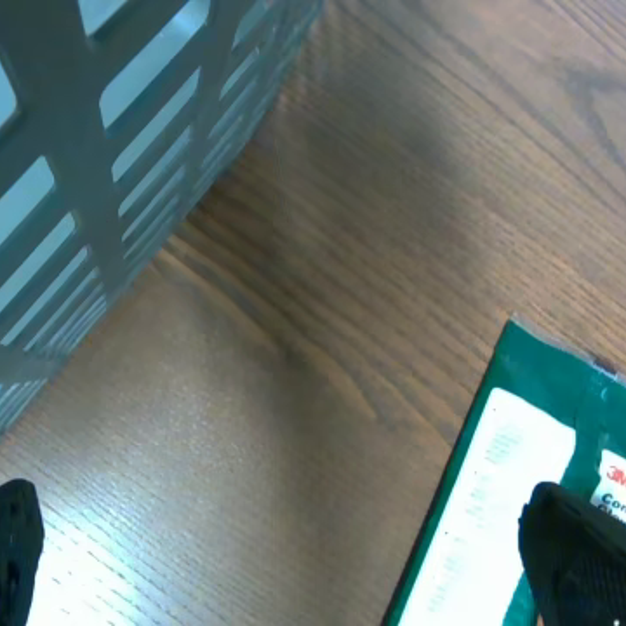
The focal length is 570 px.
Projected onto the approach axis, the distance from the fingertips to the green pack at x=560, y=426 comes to 0.175 meters.
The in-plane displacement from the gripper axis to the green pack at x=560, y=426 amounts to 0.153 meters to the right and 0.116 meters down.
